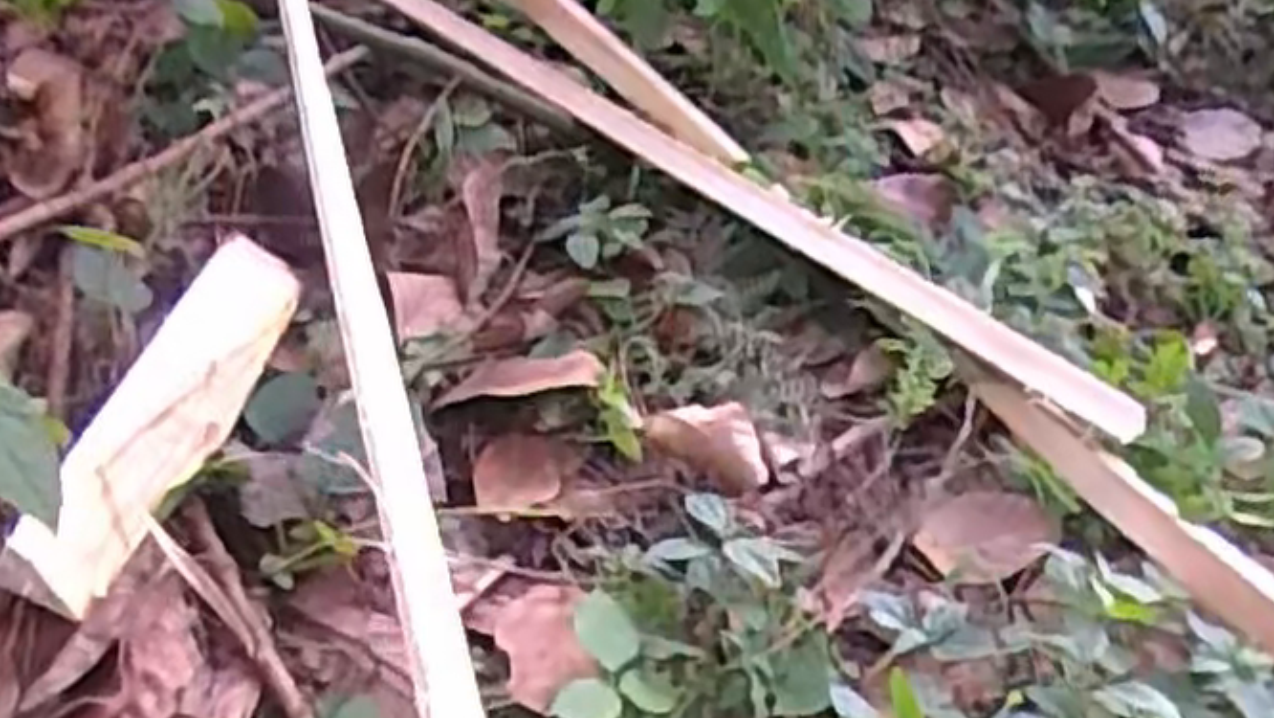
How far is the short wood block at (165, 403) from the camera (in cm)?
81.3
